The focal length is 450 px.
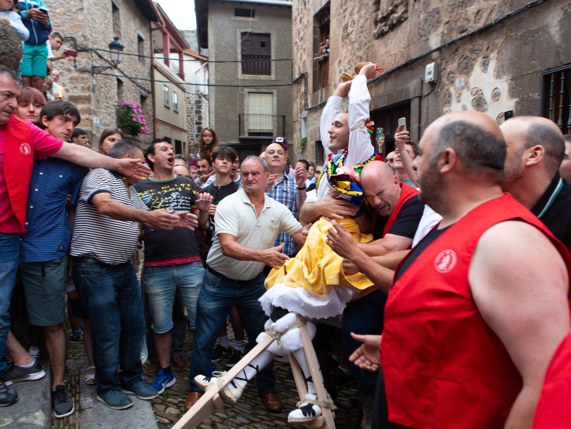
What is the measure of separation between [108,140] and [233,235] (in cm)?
227

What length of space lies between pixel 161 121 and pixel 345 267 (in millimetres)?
21147

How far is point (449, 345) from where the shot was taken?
137 cm

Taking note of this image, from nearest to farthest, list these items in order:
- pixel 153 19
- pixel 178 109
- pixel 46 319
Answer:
1. pixel 46 319
2. pixel 153 19
3. pixel 178 109

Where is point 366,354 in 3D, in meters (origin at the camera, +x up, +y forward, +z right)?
(-0.66, 2.11, 0.38)

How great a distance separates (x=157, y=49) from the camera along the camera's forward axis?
23043 millimetres

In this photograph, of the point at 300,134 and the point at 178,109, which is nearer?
the point at 300,134

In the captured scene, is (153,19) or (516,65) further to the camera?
(153,19)

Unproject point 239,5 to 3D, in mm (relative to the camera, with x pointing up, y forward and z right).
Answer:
(10755, 23070, -2362)

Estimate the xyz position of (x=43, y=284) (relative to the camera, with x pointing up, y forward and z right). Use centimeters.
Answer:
(-51, 322, -176)

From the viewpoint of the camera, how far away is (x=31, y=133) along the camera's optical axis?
3.10 metres

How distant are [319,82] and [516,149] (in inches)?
463

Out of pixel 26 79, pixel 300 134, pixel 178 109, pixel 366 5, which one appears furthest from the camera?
pixel 178 109

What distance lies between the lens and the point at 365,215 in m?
2.78

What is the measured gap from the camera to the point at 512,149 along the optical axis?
6.40 feet

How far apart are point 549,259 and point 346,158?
1868 millimetres

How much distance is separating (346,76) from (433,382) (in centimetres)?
261

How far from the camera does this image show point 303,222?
3.02 metres

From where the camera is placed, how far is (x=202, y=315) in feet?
11.9

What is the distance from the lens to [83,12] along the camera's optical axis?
1219cm

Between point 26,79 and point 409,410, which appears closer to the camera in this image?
point 409,410

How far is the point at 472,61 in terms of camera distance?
634cm

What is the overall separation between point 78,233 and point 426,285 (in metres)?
2.82
